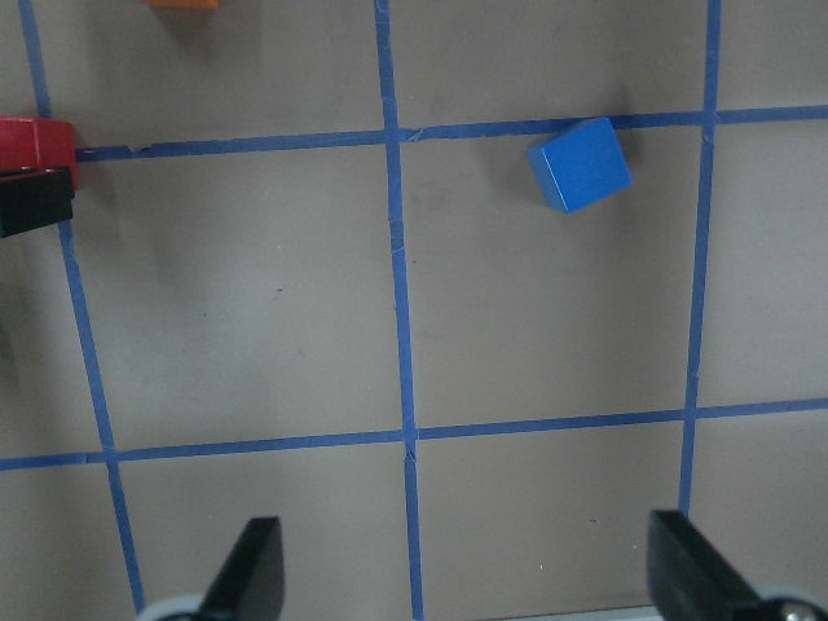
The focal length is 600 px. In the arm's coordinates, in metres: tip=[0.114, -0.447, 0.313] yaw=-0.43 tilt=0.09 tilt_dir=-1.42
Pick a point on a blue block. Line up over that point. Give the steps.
Blue block: pixel (578, 167)
Going straight down, the gripper lands at: (414, 313)
Offset right in the picture: about 0.111 m
Offset up in the picture: about 0.107 m
Picture right, in the arm's axes = (cos(yaw), sin(yaw)) = (cos(-0.43), sin(-0.43)) = (0.909, -0.417)
Picture up, in the arm's axes = (-sin(yaw), cos(yaw)) = (0.417, 0.909)
Move = offset right * picture right + offset up * picture up = 0.111 * (0.909, -0.417) + 0.107 * (0.417, 0.909) = (0.146, 0.051) m
Goal = tip + move = (0.114, -0.447) + (0.146, 0.051) = (0.260, -0.396) m
Length of the move = sqrt(0.146^2 + 0.051^2) = 0.155 m
Lined up already (within 0.02 m)? 0.155 >= 0.02, so no
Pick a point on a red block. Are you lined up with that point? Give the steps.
Red block: pixel (32, 142)
Going straight down, the gripper lands at: (414, 313)
Offset right in the picture: about -0.244 m
Offset up in the picture: about 0.130 m
Picture right, in the arm's axes = (cos(yaw), sin(yaw)) = (cos(-0.43), sin(-0.43)) = (0.909, -0.417)
Picture up, in the arm's axes = (-sin(yaw), cos(yaw)) = (0.417, 0.909)
Move = offset right * picture right + offset up * picture up = -0.244 * (0.909, -0.417) + 0.130 * (0.417, 0.909) = (-0.168, 0.220) m
Goal = tip + move = (0.114, -0.447) + (-0.168, 0.220) = (-0.054, -0.227) m
Length of the move = sqrt((-0.168)^2 + 0.220^2) = 0.277 m
Lined up (within 0.02 m)? 0.277 >= 0.02, so no
